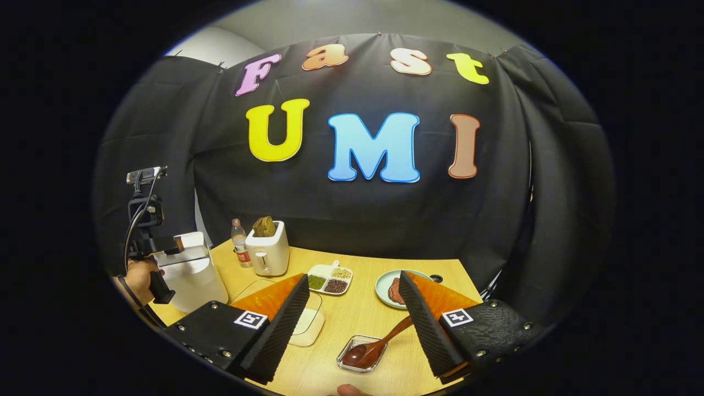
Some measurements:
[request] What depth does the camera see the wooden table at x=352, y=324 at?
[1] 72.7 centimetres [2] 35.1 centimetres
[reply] 2
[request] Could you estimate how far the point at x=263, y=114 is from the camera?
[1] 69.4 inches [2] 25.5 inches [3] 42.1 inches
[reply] 2
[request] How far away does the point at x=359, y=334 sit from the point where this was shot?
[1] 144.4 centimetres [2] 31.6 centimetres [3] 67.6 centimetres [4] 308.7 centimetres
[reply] 2
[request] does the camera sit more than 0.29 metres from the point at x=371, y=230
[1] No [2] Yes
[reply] 2
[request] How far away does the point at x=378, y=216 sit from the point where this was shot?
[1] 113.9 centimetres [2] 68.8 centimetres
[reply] 2
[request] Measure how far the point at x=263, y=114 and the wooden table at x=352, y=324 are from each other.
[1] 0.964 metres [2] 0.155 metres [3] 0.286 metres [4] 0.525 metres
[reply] 1
